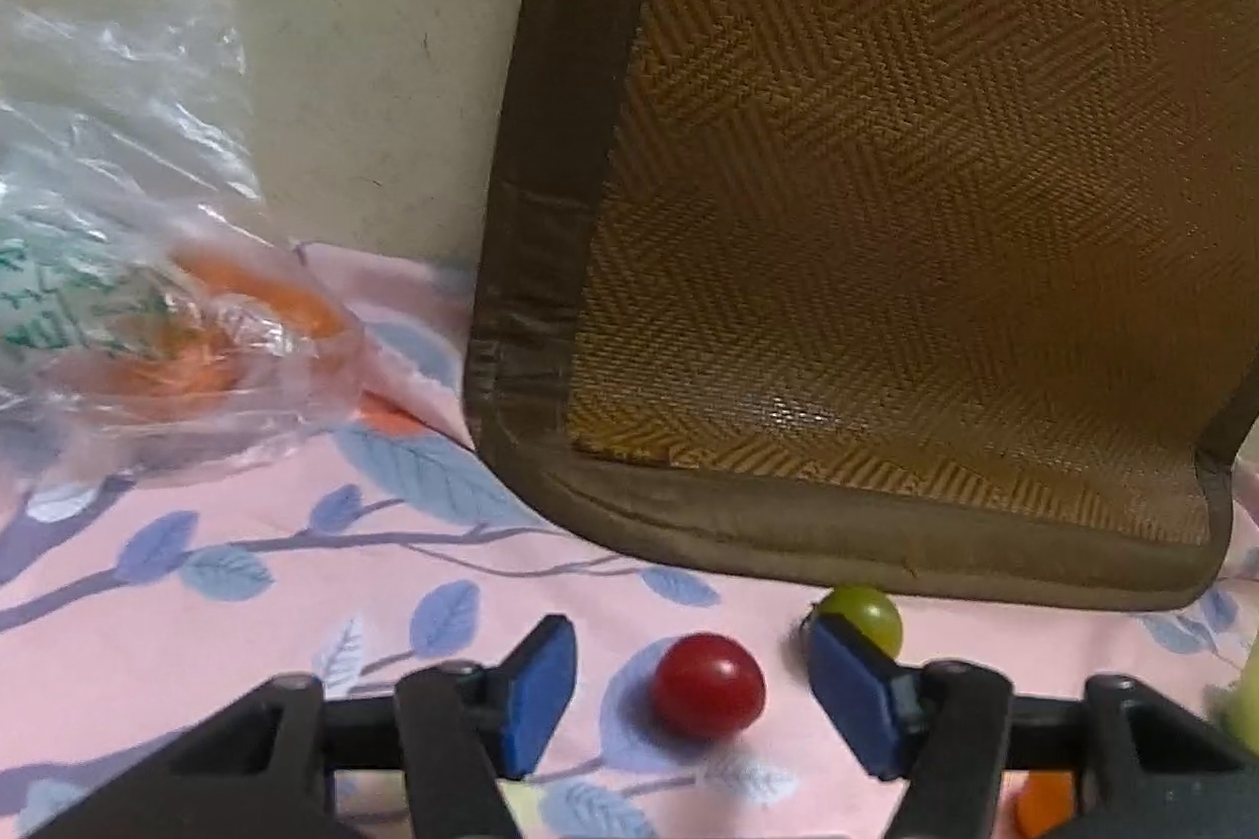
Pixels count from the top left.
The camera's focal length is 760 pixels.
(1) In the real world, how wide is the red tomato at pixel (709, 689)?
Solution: approx. 1 inch
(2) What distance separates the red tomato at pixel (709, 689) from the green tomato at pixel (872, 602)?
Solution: approx. 2 inches
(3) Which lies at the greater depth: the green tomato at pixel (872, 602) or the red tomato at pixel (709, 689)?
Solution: the green tomato
